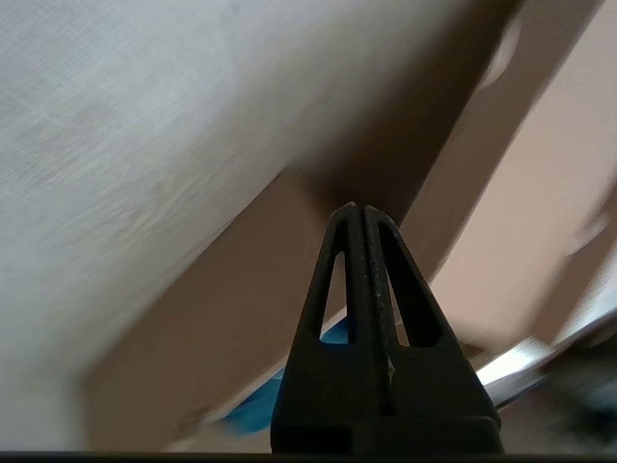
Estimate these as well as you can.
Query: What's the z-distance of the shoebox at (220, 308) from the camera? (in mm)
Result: 321
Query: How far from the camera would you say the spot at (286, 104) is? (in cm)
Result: 27.8
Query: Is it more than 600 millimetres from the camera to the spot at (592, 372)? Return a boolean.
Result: True
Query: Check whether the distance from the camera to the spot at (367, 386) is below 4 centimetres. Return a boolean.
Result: False
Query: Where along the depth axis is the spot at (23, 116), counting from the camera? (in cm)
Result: 22.8
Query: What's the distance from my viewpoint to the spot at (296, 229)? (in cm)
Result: 29.8
